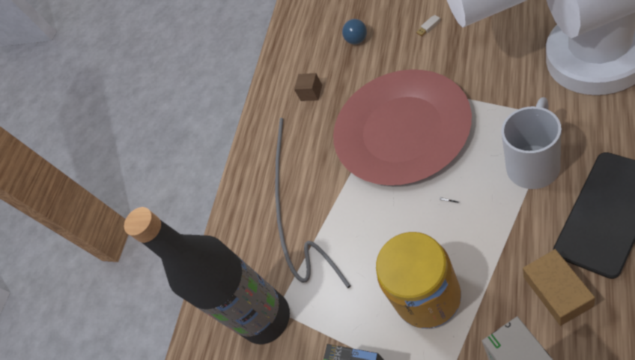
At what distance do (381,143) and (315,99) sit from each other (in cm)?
15.7

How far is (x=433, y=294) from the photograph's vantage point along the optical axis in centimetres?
63.1

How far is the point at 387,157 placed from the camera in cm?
85.2

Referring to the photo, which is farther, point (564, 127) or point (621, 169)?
point (564, 127)

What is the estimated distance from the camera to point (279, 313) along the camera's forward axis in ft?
2.46

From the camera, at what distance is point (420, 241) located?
25.59 inches

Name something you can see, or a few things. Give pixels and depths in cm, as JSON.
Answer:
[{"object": "jar", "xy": [418, 280], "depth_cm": 62.7}]

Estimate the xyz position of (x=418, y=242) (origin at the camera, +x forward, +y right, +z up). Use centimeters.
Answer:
(65.0, 11.5, -7.1)

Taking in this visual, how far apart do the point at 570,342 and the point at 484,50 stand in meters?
0.46

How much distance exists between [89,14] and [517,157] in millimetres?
2855

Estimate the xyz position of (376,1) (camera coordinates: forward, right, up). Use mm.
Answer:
(1035, 106, 321)

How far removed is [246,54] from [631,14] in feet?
6.20

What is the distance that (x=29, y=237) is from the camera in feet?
7.62

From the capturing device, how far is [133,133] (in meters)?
2.43

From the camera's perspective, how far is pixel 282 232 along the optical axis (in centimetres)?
84.7

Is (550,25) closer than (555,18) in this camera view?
No

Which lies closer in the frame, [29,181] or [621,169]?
[621,169]

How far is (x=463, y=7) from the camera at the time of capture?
27.26 inches
